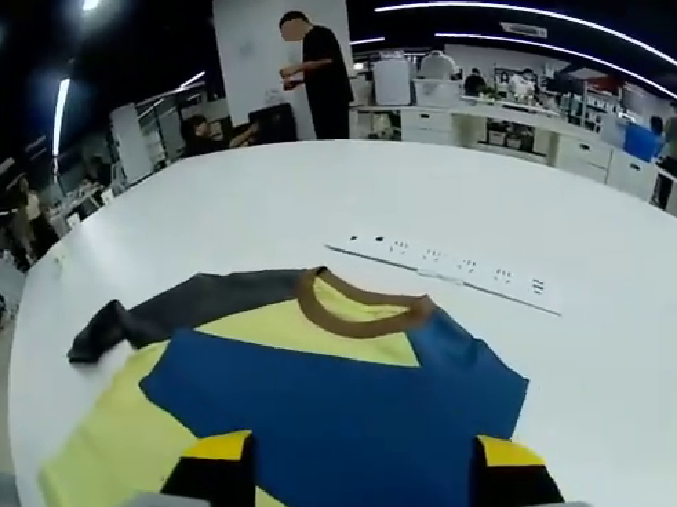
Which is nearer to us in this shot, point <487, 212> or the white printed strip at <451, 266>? The white printed strip at <451, 266>, by the look of it.
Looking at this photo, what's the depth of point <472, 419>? It's 15.7 centimetres away.
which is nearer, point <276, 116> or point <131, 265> It's point <131, 265>.
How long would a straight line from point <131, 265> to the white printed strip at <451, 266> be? ~54.1 centimetres
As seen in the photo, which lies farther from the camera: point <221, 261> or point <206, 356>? Point <221, 261> is the more distant one.
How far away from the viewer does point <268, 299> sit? Somewhere near 29.9 centimetres.
